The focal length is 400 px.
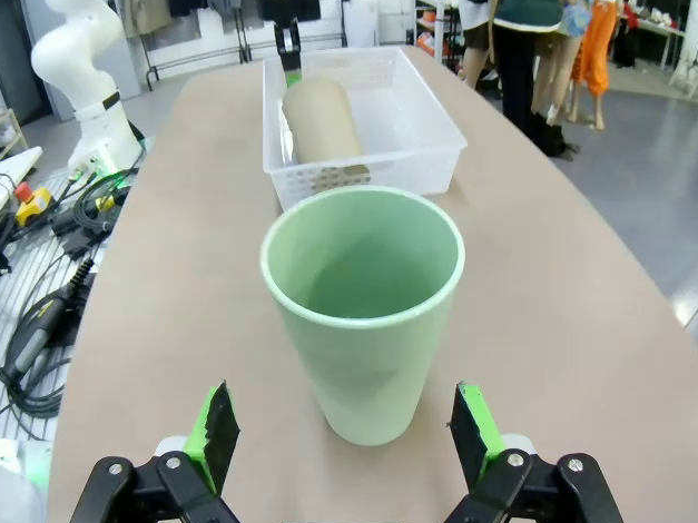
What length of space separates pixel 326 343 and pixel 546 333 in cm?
24.0

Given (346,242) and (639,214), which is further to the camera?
(639,214)

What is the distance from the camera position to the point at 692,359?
0.888ft

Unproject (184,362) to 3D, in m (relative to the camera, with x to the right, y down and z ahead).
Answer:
(-0.139, 0.084, 0.315)

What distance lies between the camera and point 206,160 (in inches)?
21.85

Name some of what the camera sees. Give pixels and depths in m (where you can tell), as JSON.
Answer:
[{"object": "green cup", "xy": [363, 296], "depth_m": 0.240}, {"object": "basket", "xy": [419, 140]}]

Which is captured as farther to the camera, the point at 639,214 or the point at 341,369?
the point at 639,214

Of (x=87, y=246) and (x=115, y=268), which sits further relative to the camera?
(x=87, y=246)

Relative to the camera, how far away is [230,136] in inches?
23.79

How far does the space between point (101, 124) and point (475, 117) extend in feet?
2.49

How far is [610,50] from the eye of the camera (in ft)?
11.66

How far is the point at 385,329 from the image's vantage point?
14.1 cm

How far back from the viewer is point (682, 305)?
1278 mm

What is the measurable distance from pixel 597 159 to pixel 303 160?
7.625 feet

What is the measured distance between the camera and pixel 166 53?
343.7 centimetres

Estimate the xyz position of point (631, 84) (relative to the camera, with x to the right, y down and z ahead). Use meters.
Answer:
(2.897, -1.865, 3.162)

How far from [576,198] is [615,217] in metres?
1.63

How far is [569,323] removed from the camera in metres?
0.32
